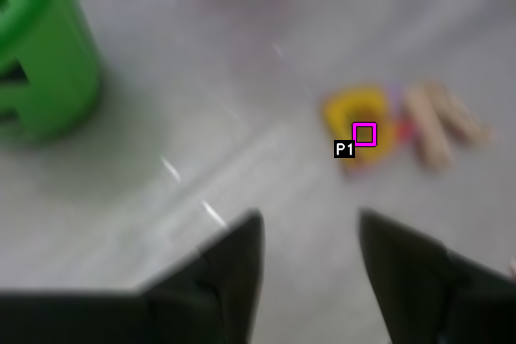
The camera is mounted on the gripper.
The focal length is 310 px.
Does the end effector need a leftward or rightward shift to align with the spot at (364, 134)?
right
